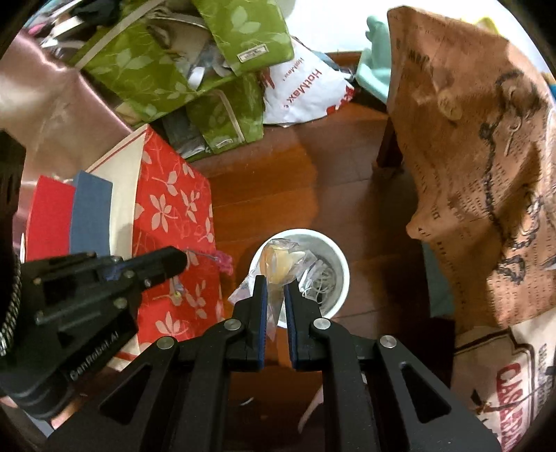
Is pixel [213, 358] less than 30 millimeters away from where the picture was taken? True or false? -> False.
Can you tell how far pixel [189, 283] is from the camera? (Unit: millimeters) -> 446 millimeters.
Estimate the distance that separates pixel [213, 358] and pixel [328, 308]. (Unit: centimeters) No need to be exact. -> 36 centimeters.
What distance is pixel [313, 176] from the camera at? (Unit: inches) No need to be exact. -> 24 inches.
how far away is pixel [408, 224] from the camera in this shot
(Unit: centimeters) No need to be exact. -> 23 centimeters.
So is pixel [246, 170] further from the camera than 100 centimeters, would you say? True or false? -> False.
